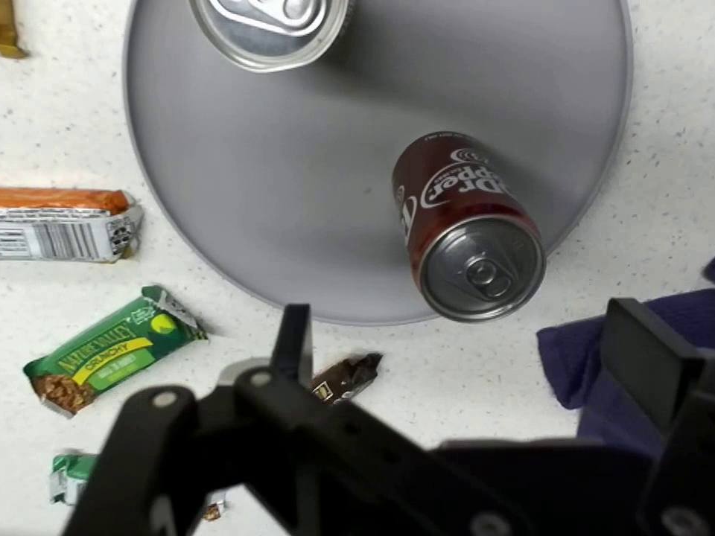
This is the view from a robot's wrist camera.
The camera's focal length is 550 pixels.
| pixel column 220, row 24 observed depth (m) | 0.185 |
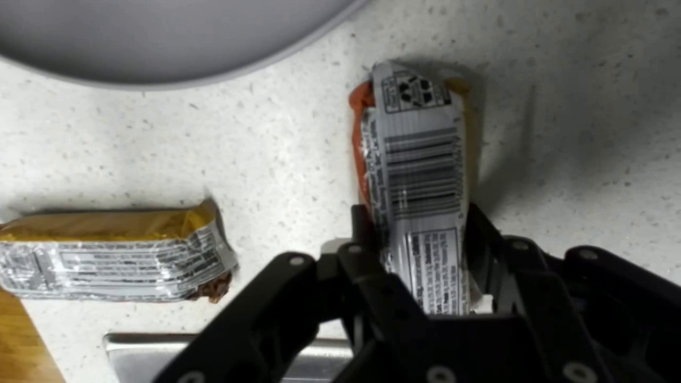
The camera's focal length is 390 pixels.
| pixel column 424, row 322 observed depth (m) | 0.088 |
